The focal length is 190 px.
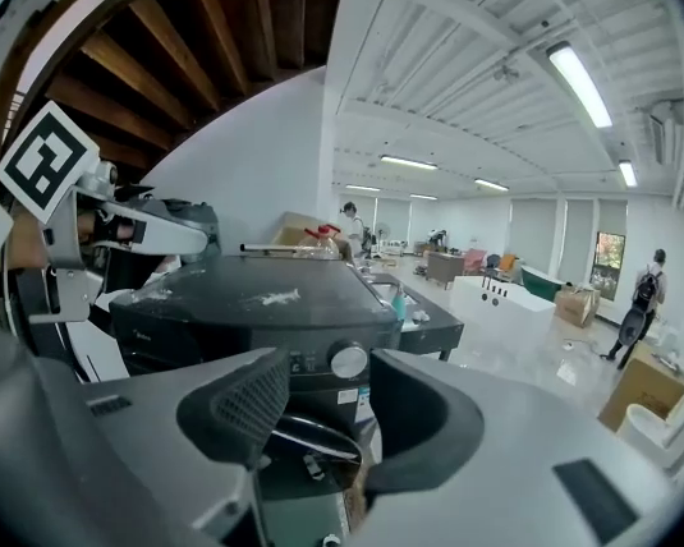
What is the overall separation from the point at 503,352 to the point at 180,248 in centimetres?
290.5

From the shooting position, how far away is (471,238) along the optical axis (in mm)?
4959

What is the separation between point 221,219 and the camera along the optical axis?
1.47m

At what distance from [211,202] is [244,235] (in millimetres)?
420

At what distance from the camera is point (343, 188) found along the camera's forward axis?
4.98 metres

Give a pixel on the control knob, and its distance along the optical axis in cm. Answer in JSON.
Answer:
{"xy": [348, 361], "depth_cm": 30.5}

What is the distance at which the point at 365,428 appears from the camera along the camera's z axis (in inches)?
15.30

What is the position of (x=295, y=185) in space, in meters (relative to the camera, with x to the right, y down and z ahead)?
(-0.399, -0.761, 1.544)

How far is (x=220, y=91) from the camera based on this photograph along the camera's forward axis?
969mm

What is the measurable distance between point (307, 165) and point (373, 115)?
1315mm

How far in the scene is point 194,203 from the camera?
4.439 ft

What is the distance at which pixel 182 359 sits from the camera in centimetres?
26.0

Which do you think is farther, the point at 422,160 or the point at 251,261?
the point at 422,160

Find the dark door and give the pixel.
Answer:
(299, 439)

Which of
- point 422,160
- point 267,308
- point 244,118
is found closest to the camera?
point 267,308

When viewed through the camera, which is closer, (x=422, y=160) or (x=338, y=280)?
(x=338, y=280)

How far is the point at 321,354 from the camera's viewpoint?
30.8 centimetres

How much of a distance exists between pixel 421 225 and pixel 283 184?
5.13 m

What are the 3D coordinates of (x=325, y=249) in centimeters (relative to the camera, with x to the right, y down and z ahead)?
(-8.8, -12.5, 101.1)
